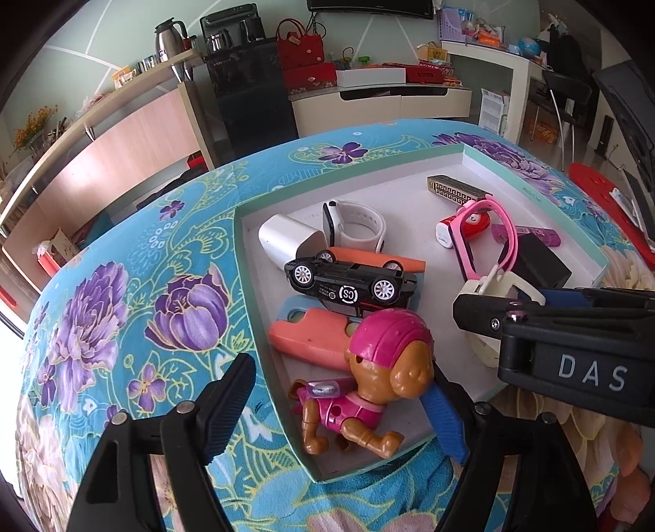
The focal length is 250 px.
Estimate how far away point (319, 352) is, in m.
0.135
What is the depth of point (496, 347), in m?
0.108
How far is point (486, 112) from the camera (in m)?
1.142
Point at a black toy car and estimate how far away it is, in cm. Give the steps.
Pixel: (367, 289)
Edges: (285, 273), (410, 296)
Span in the image = √((410 - 285)² + (296 - 273)²) = 127 px
True span ≈ 6.7 cm
Depth = focal length · true span / span in the image = 250 · 6.7 / 127 = 13.2 cm
